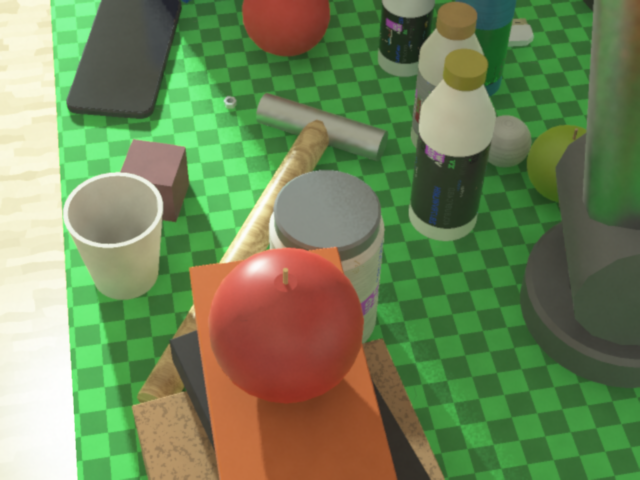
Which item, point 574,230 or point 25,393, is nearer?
point 574,230

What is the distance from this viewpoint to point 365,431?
1.960 ft

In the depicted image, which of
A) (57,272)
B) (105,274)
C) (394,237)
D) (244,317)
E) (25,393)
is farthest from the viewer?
(57,272)

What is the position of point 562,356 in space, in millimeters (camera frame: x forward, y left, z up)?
(810, -174, -84)

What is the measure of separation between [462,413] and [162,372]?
0.697 ft

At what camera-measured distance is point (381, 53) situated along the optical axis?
3.312ft

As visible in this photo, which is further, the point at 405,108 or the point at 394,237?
the point at 405,108

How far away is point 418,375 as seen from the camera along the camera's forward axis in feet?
2.676

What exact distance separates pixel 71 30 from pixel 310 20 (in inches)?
9.10

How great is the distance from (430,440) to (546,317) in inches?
4.81

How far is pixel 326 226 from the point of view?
0.737 metres

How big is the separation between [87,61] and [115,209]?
0.700 ft

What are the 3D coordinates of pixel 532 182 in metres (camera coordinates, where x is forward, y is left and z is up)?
(0.909, -0.171, 0.046)

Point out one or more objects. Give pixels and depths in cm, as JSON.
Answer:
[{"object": "cube", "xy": [161, 172], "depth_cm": 87.8}, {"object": "bottle", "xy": [452, 149], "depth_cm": 81.4}]

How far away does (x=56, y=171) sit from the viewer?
2.164m

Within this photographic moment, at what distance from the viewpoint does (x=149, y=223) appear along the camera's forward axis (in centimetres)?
85.0

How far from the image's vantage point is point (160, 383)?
779mm

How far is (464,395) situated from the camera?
80.6 cm
